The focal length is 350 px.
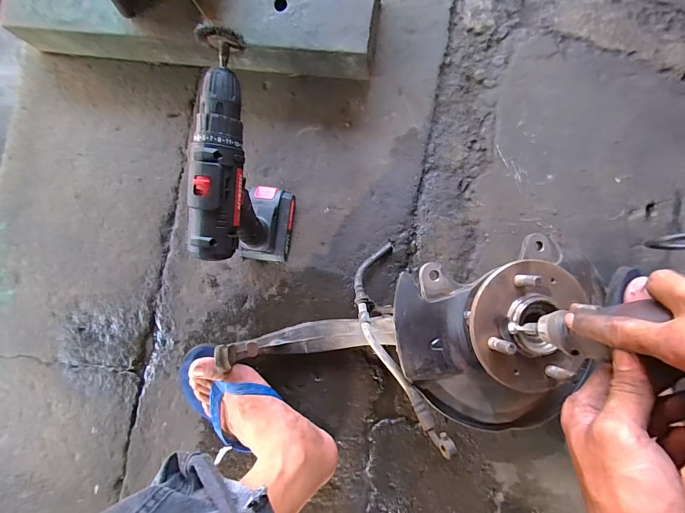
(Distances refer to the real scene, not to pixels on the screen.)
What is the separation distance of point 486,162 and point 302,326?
35.3cm

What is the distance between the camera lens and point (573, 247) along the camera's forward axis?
47.6cm

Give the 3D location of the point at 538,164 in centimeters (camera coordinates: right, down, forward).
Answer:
(27.2, -12.7, 48.4)

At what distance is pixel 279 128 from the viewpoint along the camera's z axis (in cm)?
53.8

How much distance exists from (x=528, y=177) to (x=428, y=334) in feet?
0.897

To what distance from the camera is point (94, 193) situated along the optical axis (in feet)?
1.891

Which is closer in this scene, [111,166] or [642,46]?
[642,46]

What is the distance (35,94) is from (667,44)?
0.972m

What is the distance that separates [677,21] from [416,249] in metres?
0.467

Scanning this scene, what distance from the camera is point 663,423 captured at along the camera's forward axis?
259mm

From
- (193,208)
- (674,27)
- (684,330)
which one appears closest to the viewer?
(684,330)

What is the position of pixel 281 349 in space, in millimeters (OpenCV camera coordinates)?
(-87, 132, 497)

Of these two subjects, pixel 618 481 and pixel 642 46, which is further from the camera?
pixel 642 46

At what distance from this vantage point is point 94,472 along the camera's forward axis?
550 mm

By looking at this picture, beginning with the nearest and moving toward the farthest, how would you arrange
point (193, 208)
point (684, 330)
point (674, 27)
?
point (684, 330) → point (193, 208) → point (674, 27)

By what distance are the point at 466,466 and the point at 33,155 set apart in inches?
33.39

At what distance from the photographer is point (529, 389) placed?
0.361 metres

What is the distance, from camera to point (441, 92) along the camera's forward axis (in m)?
0.515

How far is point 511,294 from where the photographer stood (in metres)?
0.362

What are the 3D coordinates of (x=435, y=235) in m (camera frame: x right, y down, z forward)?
(0.135, -0.031, 0.507)

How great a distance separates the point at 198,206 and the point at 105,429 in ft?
1.496

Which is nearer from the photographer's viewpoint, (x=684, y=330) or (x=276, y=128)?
(x=684, y=330)

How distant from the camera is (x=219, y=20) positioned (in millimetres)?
493
